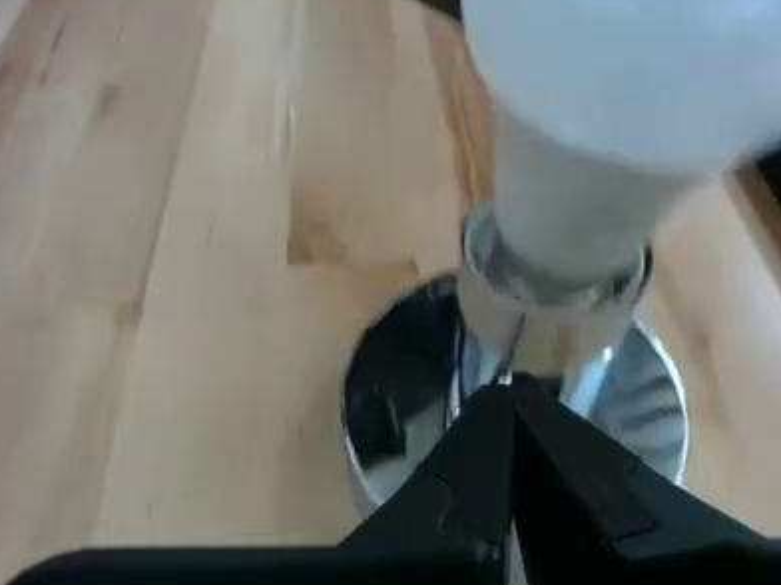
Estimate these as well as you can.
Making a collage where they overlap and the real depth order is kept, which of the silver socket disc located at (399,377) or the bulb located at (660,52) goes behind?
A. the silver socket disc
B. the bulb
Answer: A
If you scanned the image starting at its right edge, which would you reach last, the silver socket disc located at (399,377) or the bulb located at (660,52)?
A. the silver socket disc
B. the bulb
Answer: A
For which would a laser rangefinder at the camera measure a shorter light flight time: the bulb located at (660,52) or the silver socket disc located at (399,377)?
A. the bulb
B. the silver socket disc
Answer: A
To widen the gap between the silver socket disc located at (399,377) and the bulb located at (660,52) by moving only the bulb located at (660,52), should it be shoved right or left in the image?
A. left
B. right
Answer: B
